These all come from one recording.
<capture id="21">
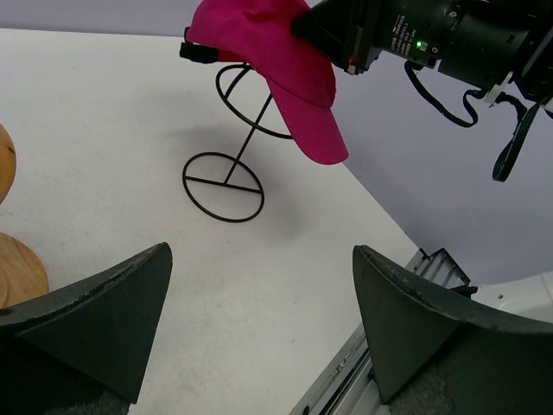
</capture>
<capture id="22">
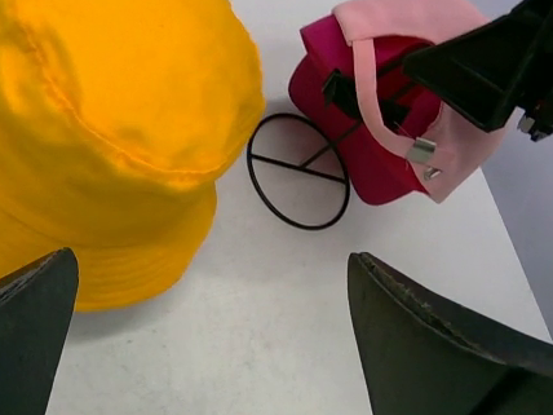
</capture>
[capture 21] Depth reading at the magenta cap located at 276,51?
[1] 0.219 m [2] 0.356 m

[2] 0.356 m

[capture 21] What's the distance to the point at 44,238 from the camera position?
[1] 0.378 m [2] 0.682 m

[1] 0.378 m

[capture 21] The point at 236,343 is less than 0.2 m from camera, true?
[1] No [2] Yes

[1] No

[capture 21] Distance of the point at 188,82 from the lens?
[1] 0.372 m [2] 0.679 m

[2] 0.679 m

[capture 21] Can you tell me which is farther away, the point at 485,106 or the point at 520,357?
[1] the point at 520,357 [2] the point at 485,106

[2] the point at 485,106

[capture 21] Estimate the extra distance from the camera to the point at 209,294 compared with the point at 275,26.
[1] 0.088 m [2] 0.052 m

[1] 0.088 m

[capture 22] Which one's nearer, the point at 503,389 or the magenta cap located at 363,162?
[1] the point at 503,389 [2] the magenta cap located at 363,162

[1] the point at 503,389

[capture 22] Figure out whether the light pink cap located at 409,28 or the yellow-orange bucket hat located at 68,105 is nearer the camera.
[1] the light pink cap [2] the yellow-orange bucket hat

[2] the yellow-orange bucket hat

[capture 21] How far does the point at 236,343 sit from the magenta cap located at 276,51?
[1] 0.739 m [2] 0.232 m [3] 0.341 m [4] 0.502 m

[3] 0.341 m

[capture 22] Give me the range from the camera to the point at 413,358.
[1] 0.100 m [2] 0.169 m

[1] 0.100 m

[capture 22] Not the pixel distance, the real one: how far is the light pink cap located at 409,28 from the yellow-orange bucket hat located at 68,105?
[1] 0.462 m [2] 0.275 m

[2] 0.275 m

